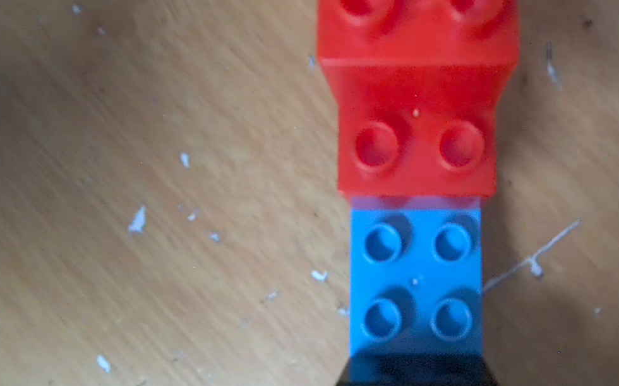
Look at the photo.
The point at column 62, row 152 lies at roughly 5.7 inches from the camera.
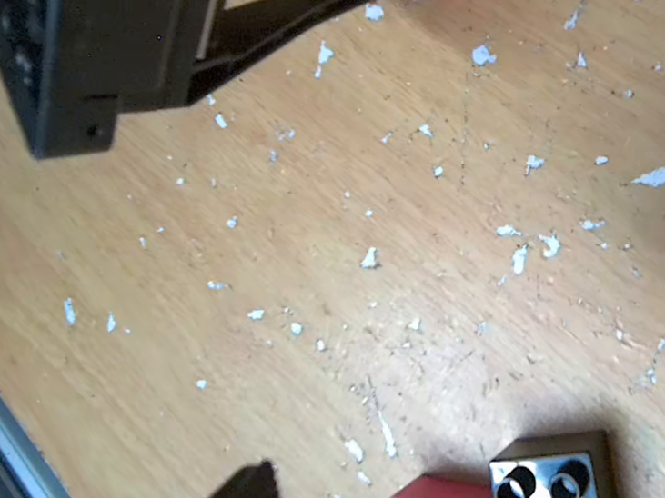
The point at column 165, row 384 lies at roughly 11.3 inches from the camera.
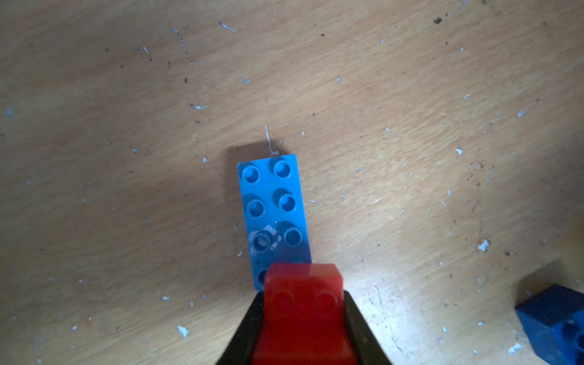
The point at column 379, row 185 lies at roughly 5.1 inches from the camera.
